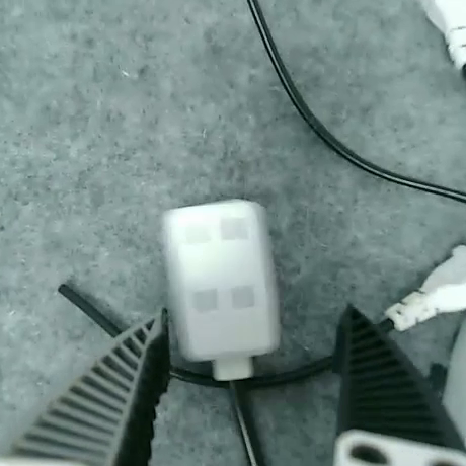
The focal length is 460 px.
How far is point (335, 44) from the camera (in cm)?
18.8
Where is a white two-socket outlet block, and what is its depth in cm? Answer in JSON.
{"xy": [224, 304], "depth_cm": 14.1}
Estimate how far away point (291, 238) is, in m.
0.170
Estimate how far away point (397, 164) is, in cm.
17.8
